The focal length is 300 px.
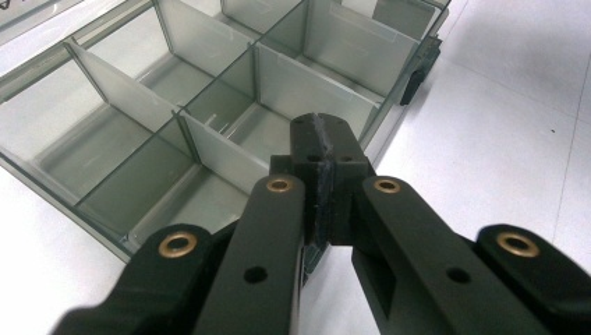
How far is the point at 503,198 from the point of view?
156 millimetres

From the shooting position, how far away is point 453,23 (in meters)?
0.224

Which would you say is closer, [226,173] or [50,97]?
[226,173]

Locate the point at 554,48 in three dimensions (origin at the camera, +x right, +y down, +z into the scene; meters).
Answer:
(0.187, -0.087, 0.218)

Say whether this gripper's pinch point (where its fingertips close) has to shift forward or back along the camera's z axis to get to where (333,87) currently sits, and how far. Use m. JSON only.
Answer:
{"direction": "forward", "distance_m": 0.021}

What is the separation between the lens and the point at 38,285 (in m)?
0.122

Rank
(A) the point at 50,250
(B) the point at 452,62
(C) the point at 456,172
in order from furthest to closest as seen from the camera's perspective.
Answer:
(B) the point at 452,62 > (C) the point at 456,172 > (A) the point at 50,250

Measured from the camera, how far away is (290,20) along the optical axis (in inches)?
6.08

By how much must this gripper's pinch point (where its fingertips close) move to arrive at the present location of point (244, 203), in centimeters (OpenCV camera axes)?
(-2.9, 2.1, 3.5)

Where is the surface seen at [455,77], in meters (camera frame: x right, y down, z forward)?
(0.104, -0.059, 0.196)

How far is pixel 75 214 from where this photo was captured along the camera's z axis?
0.307ft

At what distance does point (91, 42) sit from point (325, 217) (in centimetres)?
13.6

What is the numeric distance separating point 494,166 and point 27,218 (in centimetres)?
23.2

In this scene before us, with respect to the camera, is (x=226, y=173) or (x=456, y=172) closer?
(x=226, y=173)

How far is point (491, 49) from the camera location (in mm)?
212

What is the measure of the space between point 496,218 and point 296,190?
5.09 inches

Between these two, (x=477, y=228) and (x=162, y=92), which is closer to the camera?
(x=477, y=228)

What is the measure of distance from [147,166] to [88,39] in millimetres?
71

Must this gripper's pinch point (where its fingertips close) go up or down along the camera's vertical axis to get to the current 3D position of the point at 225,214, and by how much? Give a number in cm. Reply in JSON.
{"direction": "down", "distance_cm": 2.6}

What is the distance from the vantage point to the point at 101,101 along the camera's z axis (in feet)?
0.542

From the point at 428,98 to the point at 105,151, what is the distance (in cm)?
18.4

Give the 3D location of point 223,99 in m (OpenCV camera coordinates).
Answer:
(-0.033, -0.031, 0.140)

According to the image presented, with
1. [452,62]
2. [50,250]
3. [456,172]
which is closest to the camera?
[50,250]

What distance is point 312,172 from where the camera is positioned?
82 mm

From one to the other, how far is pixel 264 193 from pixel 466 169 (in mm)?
136

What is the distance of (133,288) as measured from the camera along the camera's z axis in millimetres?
47

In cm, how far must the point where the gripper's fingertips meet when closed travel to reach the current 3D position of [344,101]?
3.8
